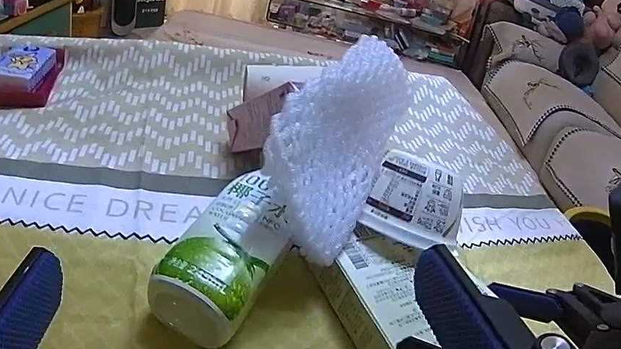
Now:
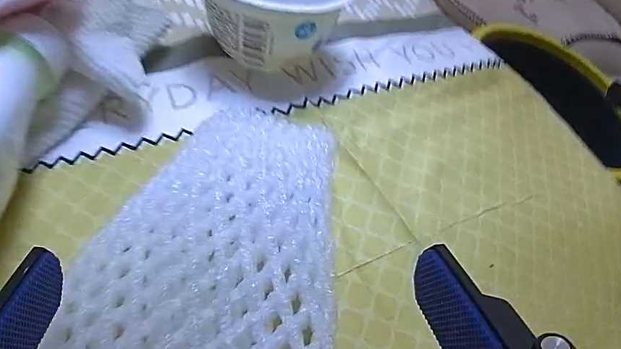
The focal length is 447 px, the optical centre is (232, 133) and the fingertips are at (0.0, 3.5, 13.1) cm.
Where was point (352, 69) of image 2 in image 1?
[482, 229]
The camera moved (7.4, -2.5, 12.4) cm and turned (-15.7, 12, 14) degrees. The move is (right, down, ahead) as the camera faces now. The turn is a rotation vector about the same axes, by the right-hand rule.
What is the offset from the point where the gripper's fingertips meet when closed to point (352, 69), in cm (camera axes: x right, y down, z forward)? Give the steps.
Match in image 1: (482, 229)
Lens distortion: too large to triangulate
Depth ≈ 26.1 cm
Right of the camera ≈ 7.2 cm
Down from the camera ≈ -3.8 cm
From the fingertips = (right, down, depth) − fingertips = (7.2, -3.8, 26.1) − (0.0, 3.5, 13.1) = (7.2, -7.3, 13.0) cm
Would closing now pinch that exact spot? no
